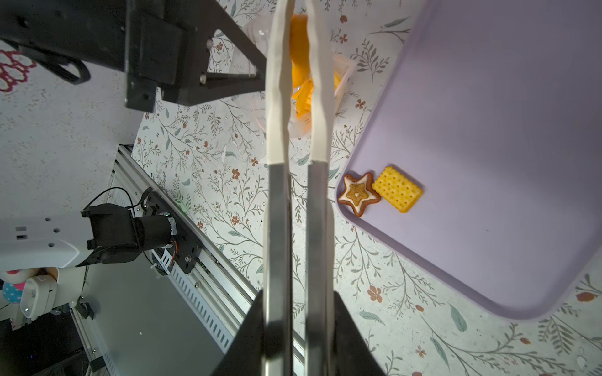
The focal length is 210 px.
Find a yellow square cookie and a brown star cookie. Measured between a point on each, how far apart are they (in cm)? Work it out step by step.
Yellow square cookie: pixel (393, 187), depth ~ 24.7 cm
Brown star cookie: pixel (358, 196), depth ~ 25.5 cm
Offset in the image plane ~ 4.1 cm
Depth offset = 25.5 - 24.7 = 0.8 cm
Straight-line distance = sqrt(offset in the image plane**2 + depth offset**2) = sqrt(4.1**2 + 0.8**2) = 4.2 cm
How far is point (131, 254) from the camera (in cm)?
36.0
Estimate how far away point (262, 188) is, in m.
0.351
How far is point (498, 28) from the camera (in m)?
0.216
